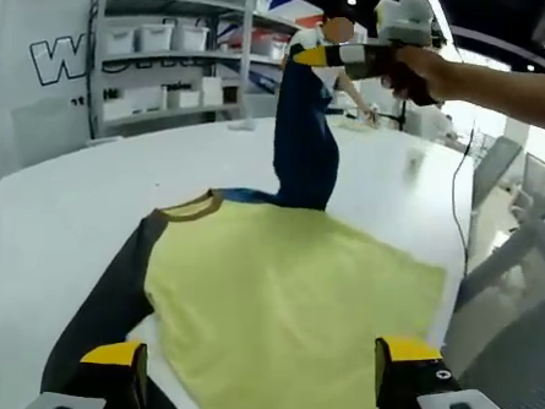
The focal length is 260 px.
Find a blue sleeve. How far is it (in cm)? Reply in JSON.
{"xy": [301, 140], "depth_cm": 36.8}
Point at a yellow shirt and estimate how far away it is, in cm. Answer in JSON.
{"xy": [287, 310], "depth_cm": 27.4}
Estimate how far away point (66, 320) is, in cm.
22.3
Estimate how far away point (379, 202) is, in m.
0.536
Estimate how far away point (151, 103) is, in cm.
207.1
